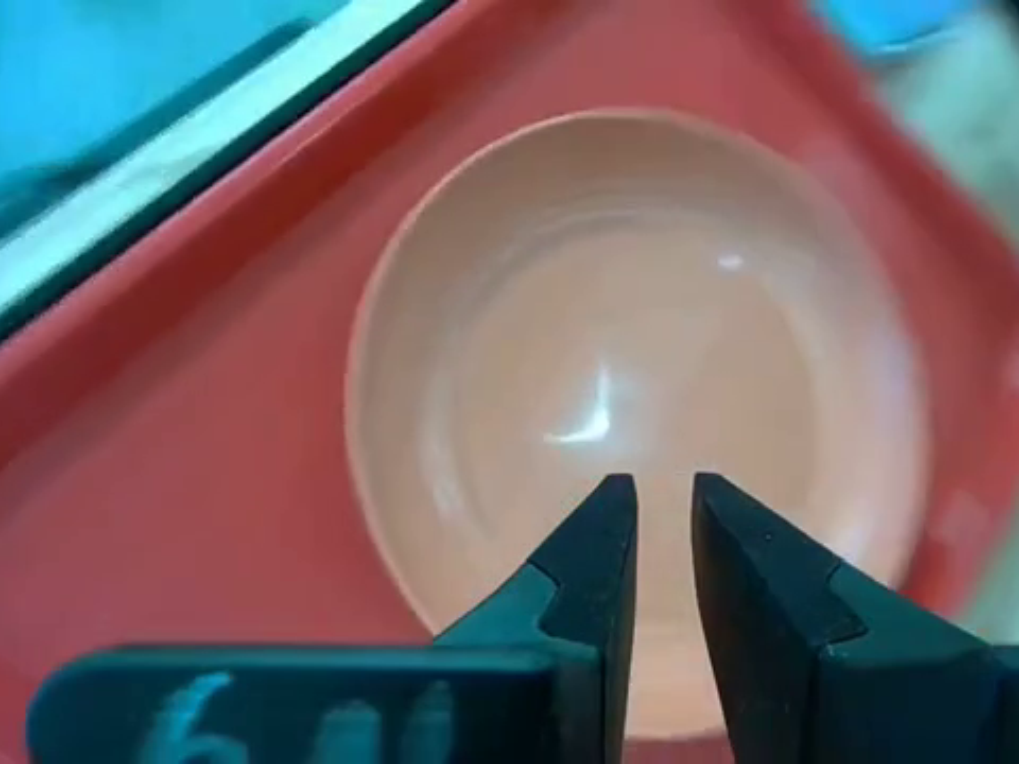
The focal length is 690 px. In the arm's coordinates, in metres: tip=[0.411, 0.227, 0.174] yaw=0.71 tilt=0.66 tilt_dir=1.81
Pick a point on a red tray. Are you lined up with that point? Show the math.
Red tray: pixel (143, 518)
Where the gripper would land if lowered straight down: (489, 532)
Gap right in the picture ≈ -0.121 m
Gap up in the picture ≈ 0.004 m
Picture right, in the arm's axes = (cos(yaw), sin(yaw)) = (cos(0.71), sin(0.71)) = (0.758, 0.652)
Picture up, in the arm's axes = (-sin(yaw), cos(yaw)) = (-0.652, 0.758)
Move = gap right × picture right + gap up × picture up = -0.121 × (0.758, 0.652) + 0.004 × (-0.652, 0.758) = (-0.094, -0.076) m
Goal = tip + move = (0.411, 0.227) + (-0.094, -0.076) = (0.317, 0.151) m
Length of the move = √((-0.094)² + (-0.076)²) = 0.121 m
Lined up (within 0.02 m)? 0.121 ≥ 0.02, so no
